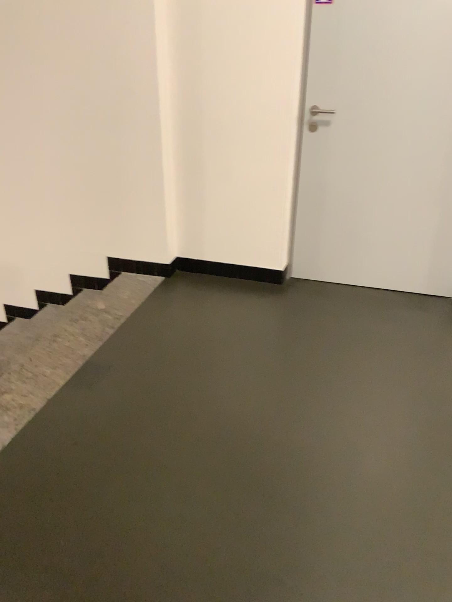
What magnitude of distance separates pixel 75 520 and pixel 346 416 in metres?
1.10

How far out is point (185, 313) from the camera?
2.81 meters

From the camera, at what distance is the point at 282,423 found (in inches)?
79.4

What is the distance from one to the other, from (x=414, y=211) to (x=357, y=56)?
0.88 meters

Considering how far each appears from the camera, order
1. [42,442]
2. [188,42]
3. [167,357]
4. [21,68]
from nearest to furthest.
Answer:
[42,442] → [167,357] → [188,42] → [21,68]

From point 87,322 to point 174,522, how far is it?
138 centimetres

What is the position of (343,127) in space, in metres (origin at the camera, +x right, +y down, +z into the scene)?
(0.65, -0.91, 2.74)

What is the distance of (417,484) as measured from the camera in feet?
5.73

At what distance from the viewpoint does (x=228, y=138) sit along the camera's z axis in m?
2.84

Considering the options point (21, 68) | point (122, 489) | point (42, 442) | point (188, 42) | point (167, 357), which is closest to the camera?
point (122, 489)

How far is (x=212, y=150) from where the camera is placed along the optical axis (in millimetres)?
2902

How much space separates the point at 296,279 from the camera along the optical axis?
10.5ft

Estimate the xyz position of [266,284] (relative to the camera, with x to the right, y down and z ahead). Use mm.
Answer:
(255, -62, 3129)

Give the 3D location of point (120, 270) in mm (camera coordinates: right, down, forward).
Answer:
(-697, -160, 3336)

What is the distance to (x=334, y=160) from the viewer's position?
2838mm

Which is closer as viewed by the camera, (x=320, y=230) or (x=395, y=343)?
(x=395, y=343)

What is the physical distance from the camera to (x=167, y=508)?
1.65 m

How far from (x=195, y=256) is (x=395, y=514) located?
2.03 metres

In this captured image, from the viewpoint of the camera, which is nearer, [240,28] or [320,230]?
[240,28]

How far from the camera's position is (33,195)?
3.24 m

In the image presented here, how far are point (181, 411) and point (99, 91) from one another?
1.85m

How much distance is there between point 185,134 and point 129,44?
545 mm

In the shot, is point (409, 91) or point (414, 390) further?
point (409, 91)
